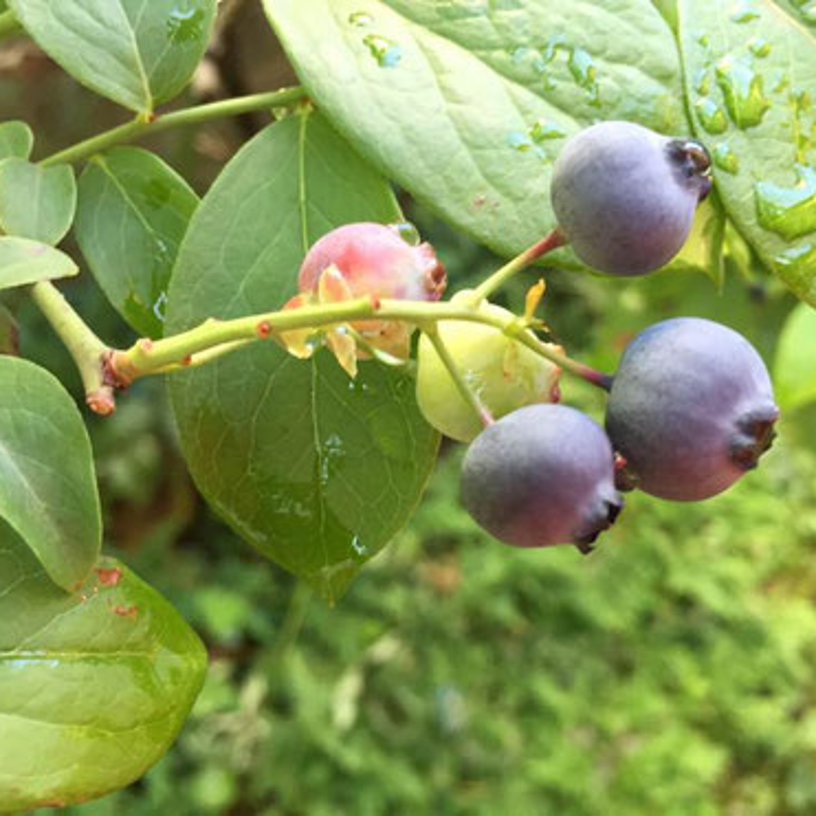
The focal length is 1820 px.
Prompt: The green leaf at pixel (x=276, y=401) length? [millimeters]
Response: 38 millimetres.

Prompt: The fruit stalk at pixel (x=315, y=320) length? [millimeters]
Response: 35 millimetres.

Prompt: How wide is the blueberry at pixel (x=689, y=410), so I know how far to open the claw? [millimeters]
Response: 12 millimetres.

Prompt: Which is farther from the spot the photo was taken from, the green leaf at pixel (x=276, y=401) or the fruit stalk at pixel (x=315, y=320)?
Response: The green leaf.

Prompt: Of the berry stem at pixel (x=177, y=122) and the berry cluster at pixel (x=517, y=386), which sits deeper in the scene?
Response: The berry stem.

